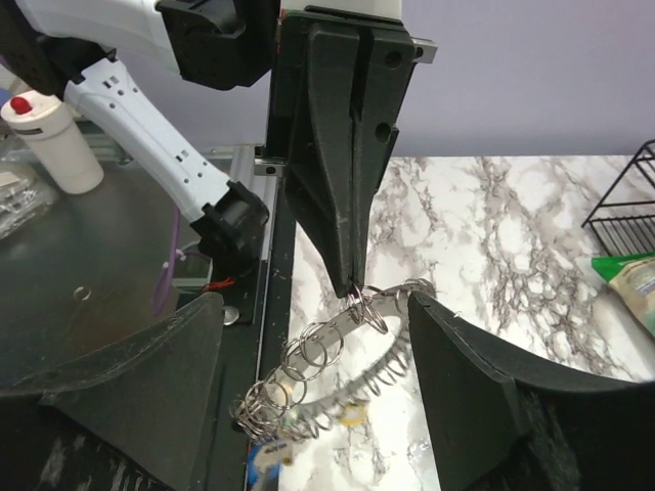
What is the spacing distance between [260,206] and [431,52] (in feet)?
1.197

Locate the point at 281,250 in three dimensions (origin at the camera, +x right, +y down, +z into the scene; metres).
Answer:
(-0.077, 0.004, 0.640)

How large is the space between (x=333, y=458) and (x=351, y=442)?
0.027 metres

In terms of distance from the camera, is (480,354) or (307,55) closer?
(480,354)

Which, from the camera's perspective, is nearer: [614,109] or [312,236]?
[312,236]

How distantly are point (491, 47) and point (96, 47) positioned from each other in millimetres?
563

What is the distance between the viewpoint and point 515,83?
2.252ft

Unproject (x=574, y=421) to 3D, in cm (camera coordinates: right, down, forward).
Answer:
(3.0, 2.2, 4.9)

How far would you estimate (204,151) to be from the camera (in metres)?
0.791

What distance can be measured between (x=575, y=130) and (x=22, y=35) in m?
0.849

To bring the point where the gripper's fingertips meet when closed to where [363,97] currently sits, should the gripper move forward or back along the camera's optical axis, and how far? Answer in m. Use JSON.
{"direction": "forward", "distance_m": 0.037}

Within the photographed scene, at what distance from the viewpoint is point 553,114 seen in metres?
0.732

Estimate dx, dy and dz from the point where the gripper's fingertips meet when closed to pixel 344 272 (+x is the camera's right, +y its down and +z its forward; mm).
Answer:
(13, -8, 45)

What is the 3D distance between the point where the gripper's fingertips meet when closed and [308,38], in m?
0.114

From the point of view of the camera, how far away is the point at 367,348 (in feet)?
1.754

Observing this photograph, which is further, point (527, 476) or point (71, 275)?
point (71, 275)

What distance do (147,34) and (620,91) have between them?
30.18 inches

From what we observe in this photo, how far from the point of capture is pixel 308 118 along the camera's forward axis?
202 mm

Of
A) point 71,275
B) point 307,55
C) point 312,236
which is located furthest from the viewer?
point 71,275

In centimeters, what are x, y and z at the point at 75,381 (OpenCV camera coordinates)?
(-4.6, 2.4, 7.1)

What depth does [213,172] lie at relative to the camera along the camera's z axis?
0.497m

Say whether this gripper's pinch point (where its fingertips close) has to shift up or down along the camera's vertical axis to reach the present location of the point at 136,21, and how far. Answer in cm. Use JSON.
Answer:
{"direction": "up", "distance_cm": 19.3}

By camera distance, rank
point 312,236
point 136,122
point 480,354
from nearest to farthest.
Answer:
point 480,354
point 312,236
point 136,122

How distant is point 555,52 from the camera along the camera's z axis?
0.645 metres

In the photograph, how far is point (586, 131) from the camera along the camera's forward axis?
76.1 centimetres

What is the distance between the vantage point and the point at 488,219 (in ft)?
2.194

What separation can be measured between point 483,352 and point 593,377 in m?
0.021
